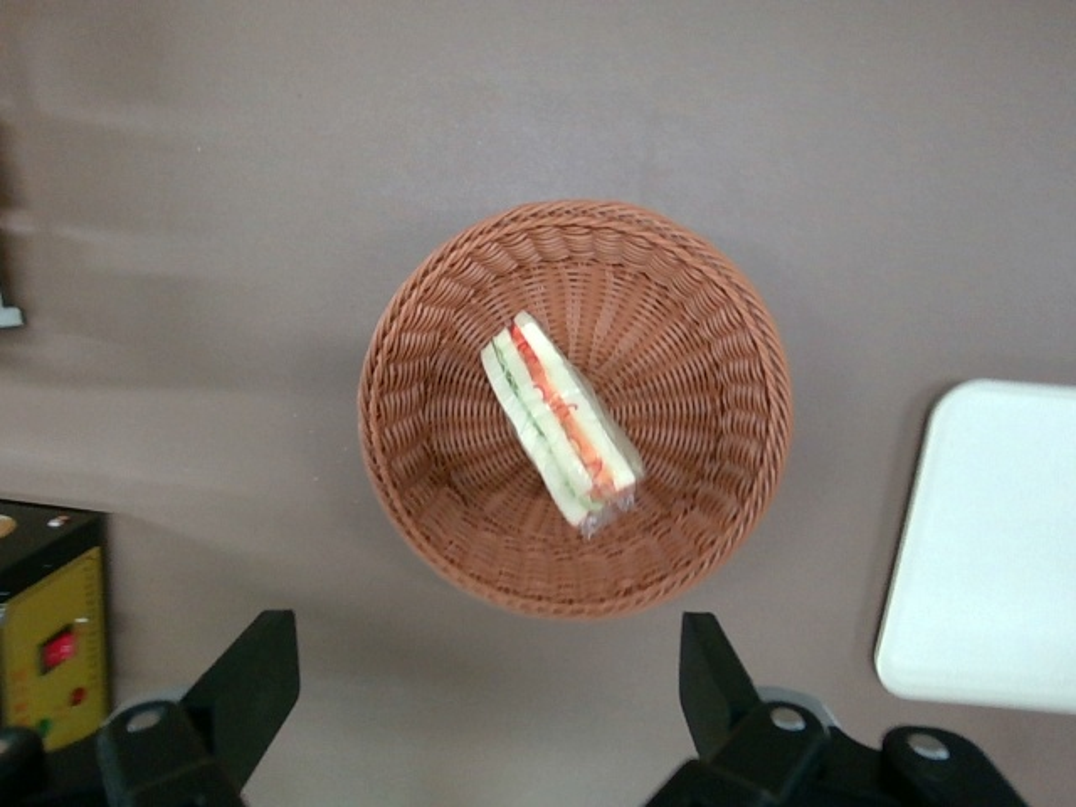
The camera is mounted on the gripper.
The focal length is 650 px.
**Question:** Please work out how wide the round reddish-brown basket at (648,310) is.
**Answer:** 29.0 centimetres.

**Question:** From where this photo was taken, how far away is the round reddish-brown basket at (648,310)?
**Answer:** 46.2 centimetres.

